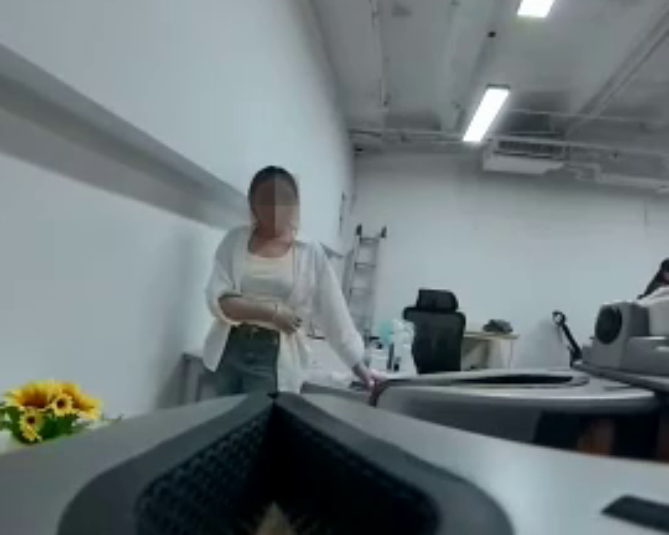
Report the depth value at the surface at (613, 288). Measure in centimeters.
Around 416.4 centimeters.
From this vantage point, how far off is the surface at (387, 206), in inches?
Around 180.2 inches.
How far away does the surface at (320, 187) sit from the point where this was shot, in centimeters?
Around 292.2 centimeters.
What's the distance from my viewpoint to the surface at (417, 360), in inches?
Around 101.1 inches.
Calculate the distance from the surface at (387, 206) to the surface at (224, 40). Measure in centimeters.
Around 361.3 centimeters.
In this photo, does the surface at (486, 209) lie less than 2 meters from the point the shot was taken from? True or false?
False.
